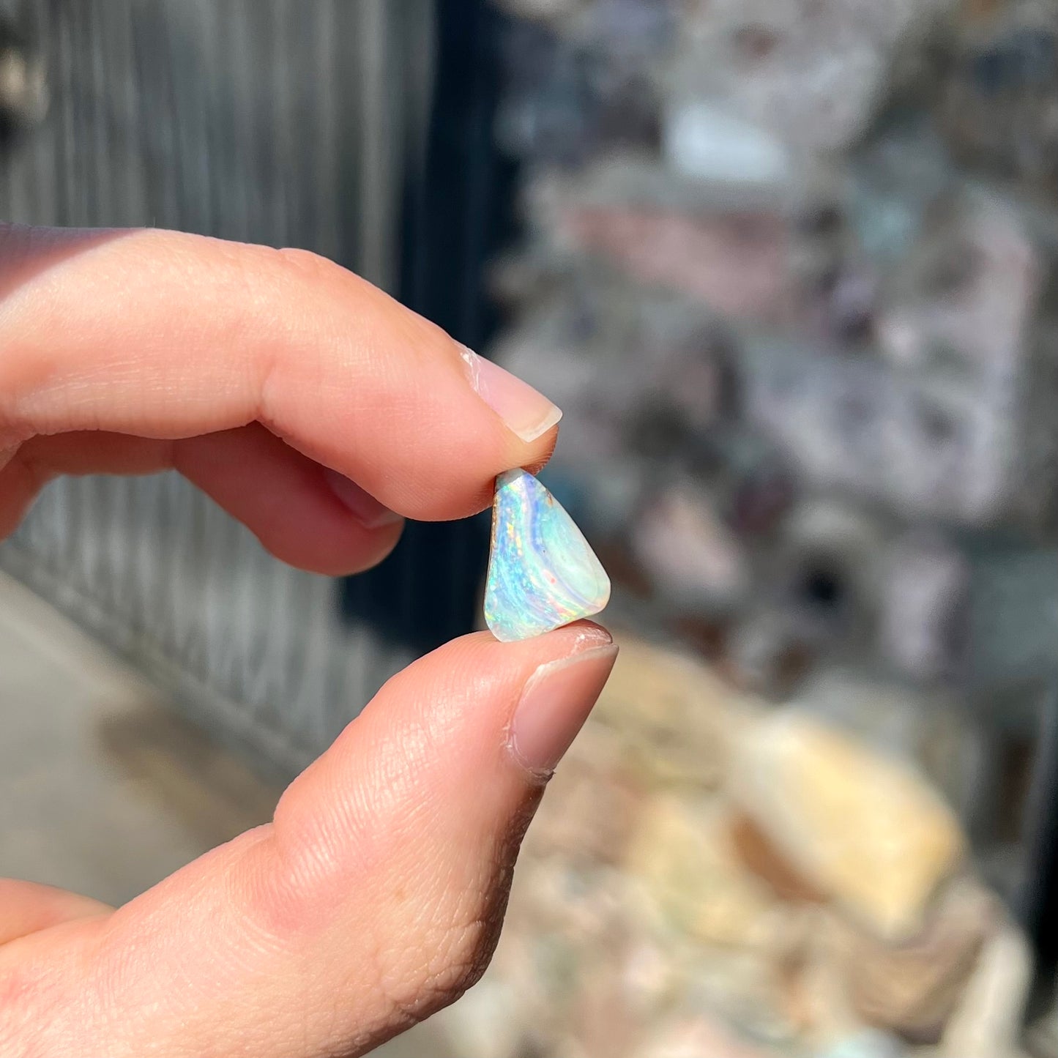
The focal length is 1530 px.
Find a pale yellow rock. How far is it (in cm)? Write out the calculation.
Location: (846, 820)
Opposite edges: (745, 731), (933, 892)
Apparent span = sqrt((933 - 745)**2 + (892 - 731)**2) = 248 px
Physical span ~ 12.0 cm
Distance = focal length * physical span / apparent span = 1530 * 12.0 / 248 = 74.0 cm
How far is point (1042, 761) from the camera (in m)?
0.711
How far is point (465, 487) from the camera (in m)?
0.554
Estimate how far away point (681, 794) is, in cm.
83.6
